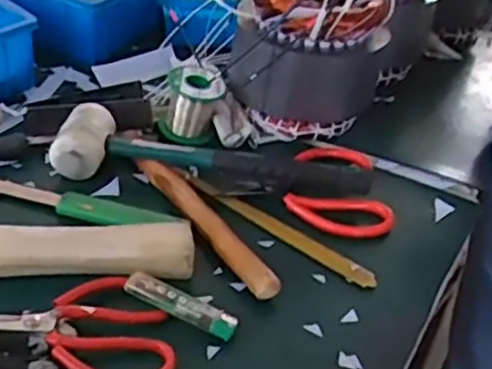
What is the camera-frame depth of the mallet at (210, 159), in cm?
64.8
